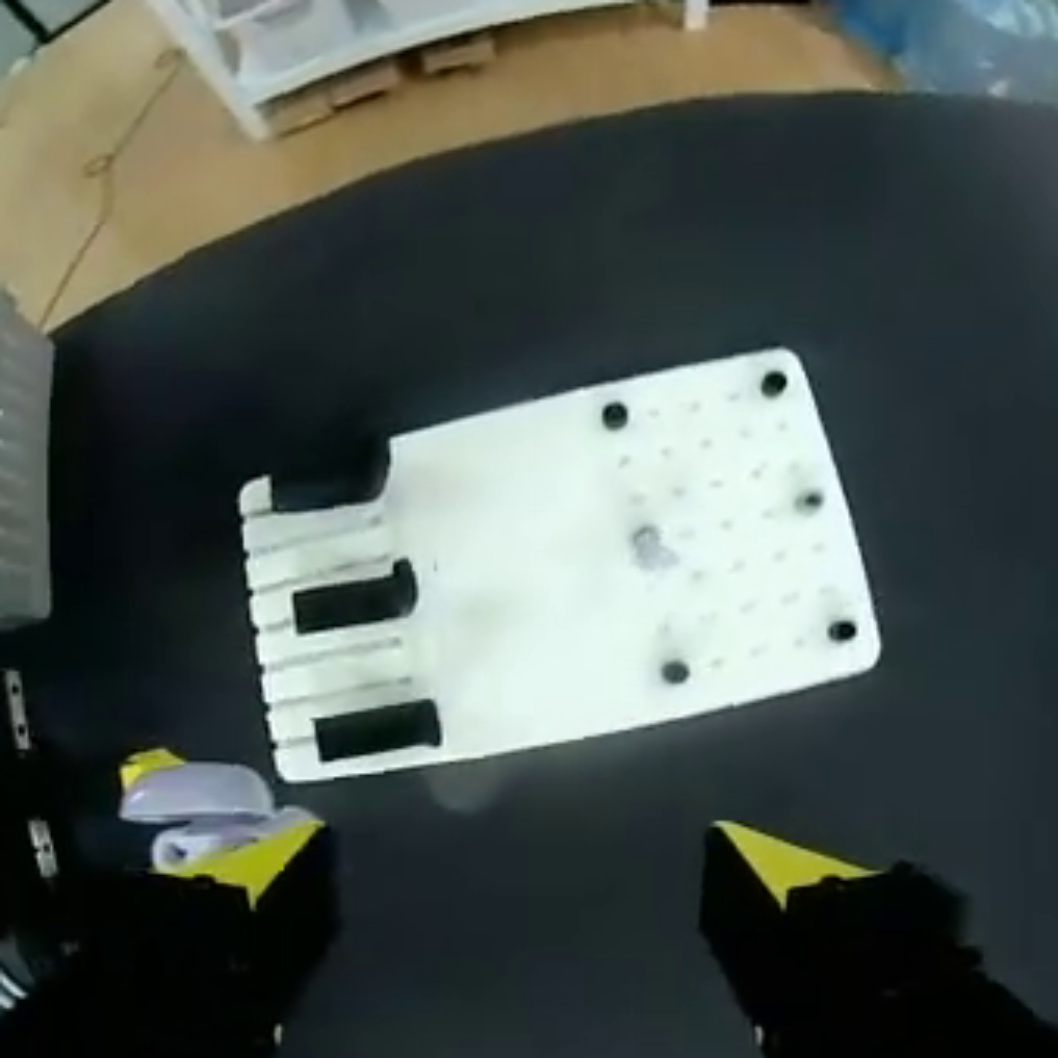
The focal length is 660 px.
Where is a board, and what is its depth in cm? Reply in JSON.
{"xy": [741, 625], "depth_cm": 28.7}
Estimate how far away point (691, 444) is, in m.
0.298
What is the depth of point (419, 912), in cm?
29.9
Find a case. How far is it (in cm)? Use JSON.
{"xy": [201, 791], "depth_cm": 15.1}
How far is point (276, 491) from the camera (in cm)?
29.2
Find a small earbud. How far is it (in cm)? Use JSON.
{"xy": [647, 535], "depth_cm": 26.8}
